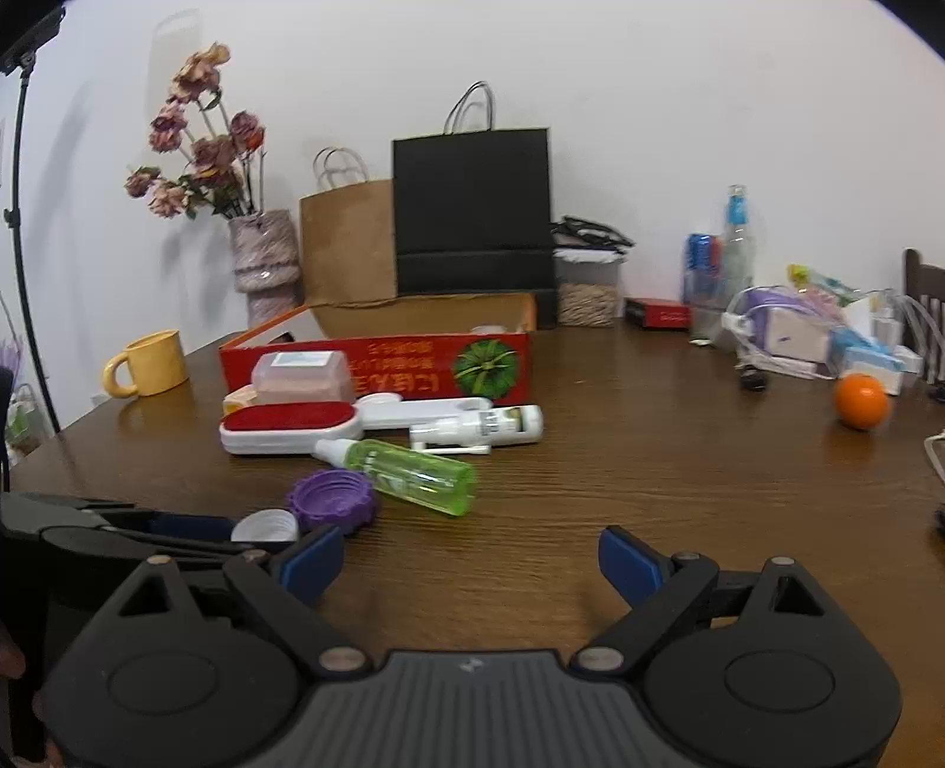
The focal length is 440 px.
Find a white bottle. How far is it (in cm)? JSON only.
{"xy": [517, 425], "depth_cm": 32.6}
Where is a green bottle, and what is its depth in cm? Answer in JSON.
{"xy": [441, 484], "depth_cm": 25.4}
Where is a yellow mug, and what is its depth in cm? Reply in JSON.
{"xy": [155, 358], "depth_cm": 50.4}
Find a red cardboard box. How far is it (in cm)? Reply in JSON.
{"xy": [414, 348], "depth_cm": 38.8}
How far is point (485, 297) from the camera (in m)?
0.581
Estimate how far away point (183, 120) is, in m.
0.481
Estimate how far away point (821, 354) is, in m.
0.438
